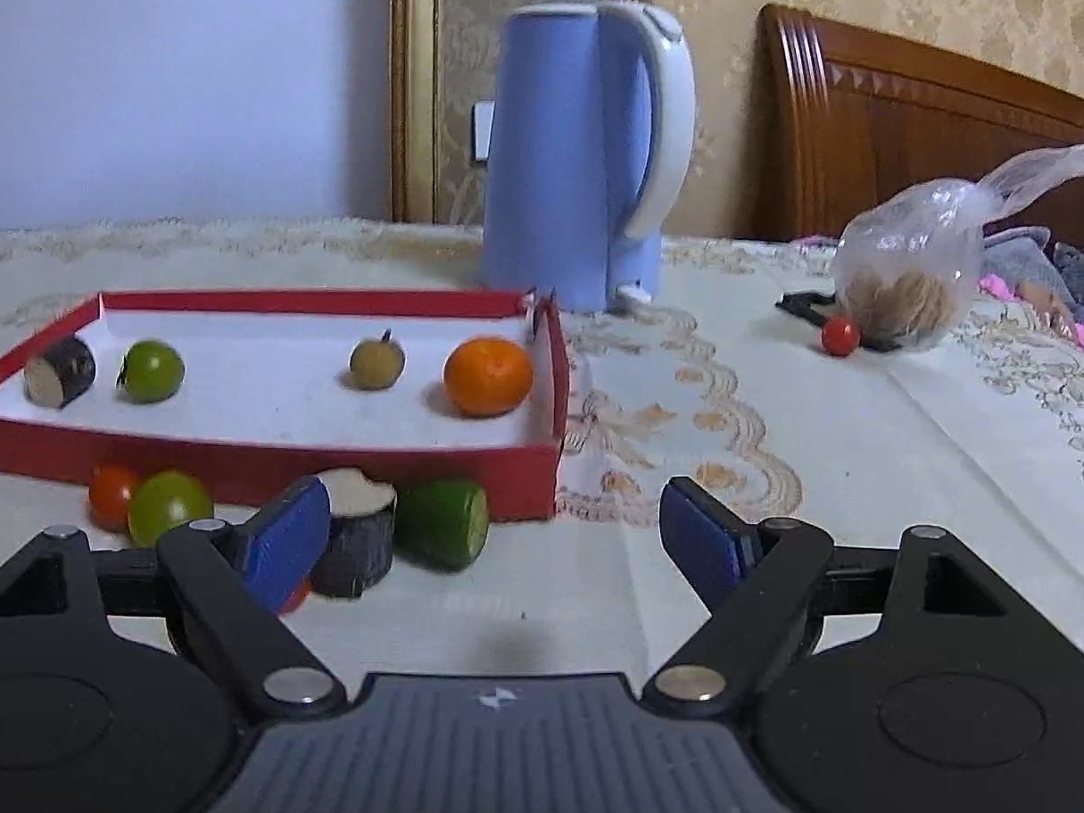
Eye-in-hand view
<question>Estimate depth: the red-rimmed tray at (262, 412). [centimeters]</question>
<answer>~34 cm</answer>
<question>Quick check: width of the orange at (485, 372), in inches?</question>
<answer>~2 in</answer>
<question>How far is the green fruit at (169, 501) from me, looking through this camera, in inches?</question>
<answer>~9 in</answer>
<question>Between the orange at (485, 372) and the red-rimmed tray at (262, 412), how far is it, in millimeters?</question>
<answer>~122 mm</answer>
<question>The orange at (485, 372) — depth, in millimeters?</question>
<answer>~332 mm</answer>
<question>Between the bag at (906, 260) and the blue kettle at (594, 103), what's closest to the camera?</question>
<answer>the bag</answer>
